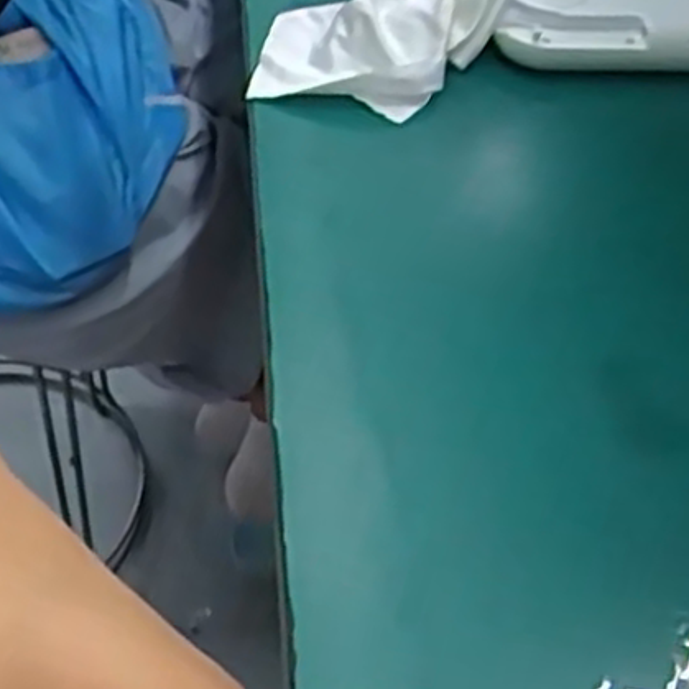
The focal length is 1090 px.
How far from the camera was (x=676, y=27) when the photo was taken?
549 mm

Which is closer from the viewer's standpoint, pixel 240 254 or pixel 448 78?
pixel 448 78

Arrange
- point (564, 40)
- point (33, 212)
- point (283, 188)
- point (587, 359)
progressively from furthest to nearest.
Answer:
point (33, 212), point (564, 40), point (283, 188), point (587, 359)

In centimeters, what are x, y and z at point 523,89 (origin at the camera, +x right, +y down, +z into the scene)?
(8.8, -12.5, 53.0)

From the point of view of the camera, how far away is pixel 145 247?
78.4 cm

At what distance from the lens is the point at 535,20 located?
535mm

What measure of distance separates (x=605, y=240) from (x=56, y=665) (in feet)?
1.28

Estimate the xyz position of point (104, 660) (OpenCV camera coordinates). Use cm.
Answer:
(-2.9, 3.9, 13.5)

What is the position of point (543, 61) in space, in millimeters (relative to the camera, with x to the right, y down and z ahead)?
(99, -141, 538)

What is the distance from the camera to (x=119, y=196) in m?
0.73

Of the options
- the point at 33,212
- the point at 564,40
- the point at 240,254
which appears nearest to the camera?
the point at 564,40

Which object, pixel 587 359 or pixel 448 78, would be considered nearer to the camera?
pixel 587 359

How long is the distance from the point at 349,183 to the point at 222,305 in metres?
0.48

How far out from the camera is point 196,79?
811mm

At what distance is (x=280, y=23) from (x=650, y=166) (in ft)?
0.64

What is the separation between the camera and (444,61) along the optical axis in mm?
515

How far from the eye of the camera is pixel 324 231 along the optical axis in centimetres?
45.4

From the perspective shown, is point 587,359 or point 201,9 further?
point 201,9

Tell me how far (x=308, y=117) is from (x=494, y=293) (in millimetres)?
131

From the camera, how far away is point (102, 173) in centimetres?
72.3

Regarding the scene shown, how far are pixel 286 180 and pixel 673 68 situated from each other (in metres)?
0.22

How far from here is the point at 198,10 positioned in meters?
0.82

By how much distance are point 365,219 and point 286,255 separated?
0.04 m
